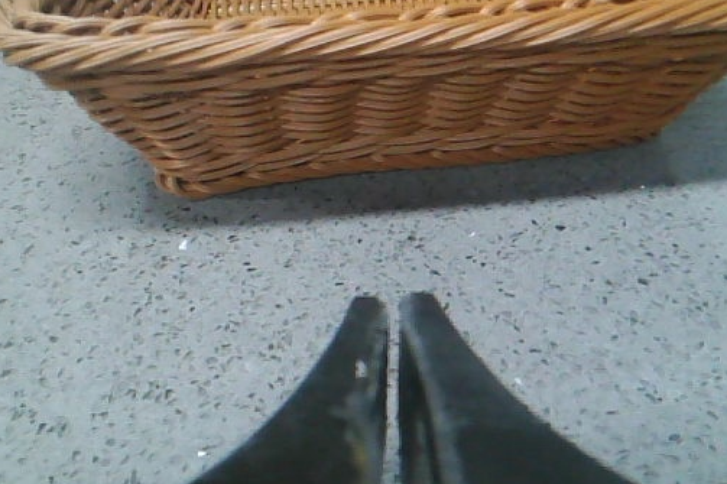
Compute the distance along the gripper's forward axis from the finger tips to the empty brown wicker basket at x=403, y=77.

approximately 3.6 inches

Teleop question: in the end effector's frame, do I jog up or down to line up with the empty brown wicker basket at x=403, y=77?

up

